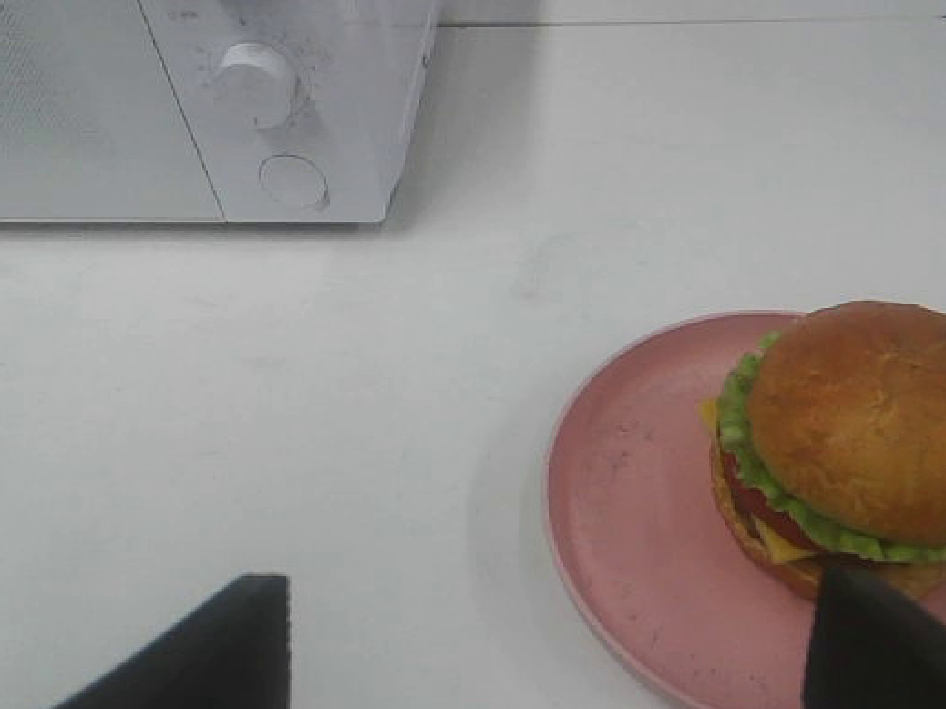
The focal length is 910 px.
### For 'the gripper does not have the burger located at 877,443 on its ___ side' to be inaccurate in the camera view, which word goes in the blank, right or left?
right

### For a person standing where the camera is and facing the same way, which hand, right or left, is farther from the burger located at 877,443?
left

